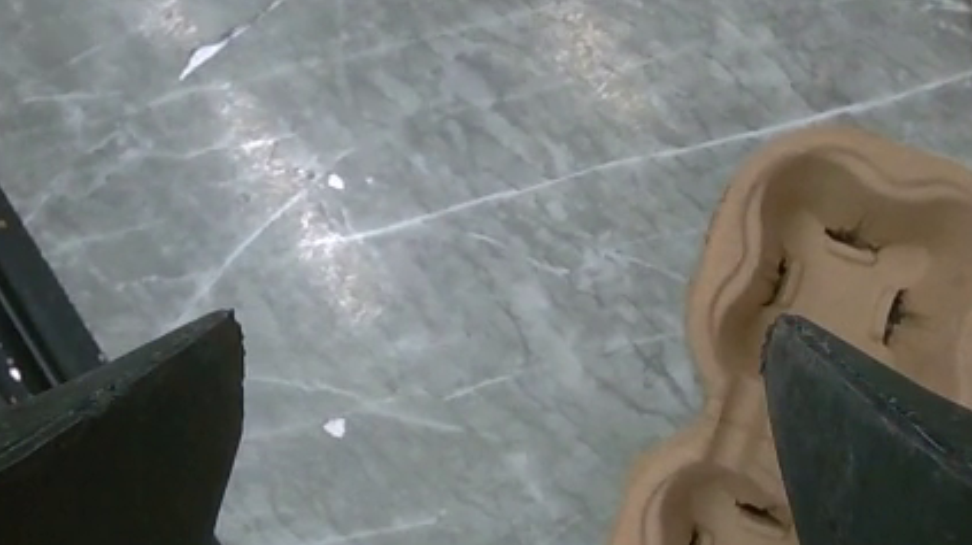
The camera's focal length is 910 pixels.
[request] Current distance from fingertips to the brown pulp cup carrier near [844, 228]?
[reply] Roughly 225 mm
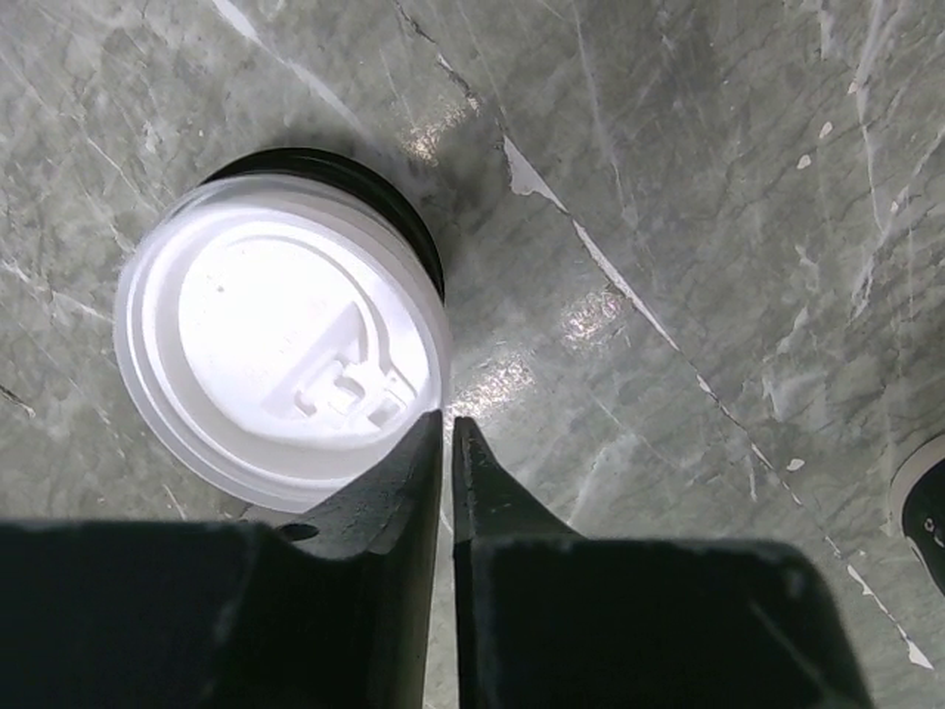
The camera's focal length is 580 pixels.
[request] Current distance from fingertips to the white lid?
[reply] Roughly 54 mm
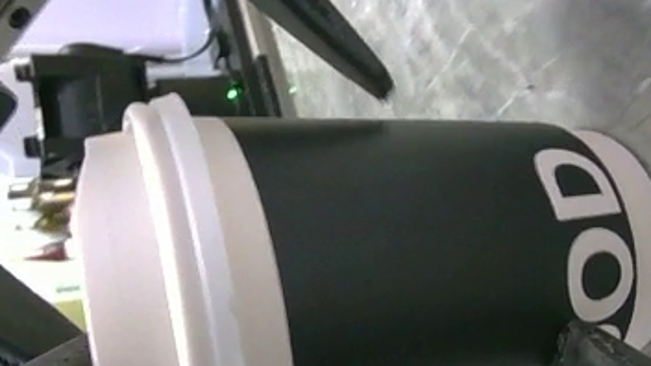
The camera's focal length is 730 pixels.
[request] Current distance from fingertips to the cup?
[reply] Roughly 33 mm
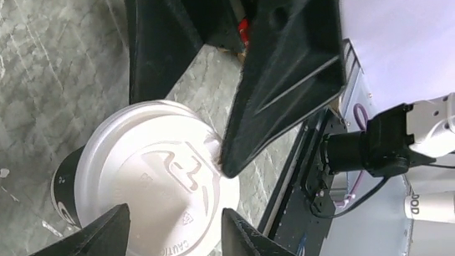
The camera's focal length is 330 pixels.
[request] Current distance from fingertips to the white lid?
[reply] Roughly 28 mm
